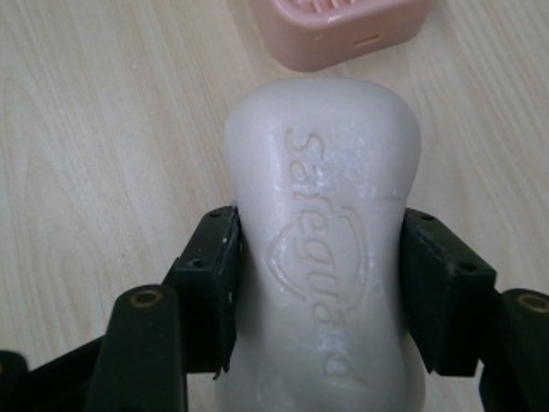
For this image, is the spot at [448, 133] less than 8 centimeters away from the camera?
No.

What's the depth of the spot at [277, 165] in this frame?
Approximately 7.3 centimeters.

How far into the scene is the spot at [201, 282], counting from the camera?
Approximately 6.2 centimeters.

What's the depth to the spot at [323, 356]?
Approximately 6.6 centimeters.

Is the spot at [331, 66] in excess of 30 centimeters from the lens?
No.

